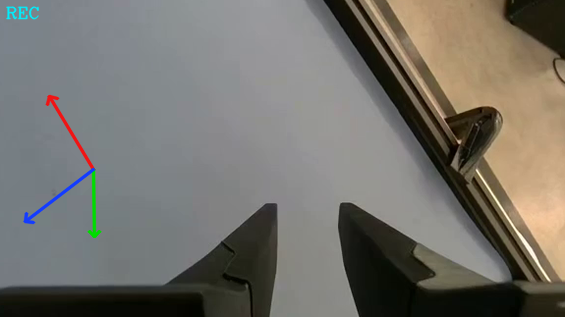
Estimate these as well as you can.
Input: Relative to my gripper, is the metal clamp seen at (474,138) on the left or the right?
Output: Right, as far as I can tell.
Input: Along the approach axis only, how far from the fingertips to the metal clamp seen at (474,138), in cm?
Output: The metal clamp seen at (474,138): 17.1 centimetres.
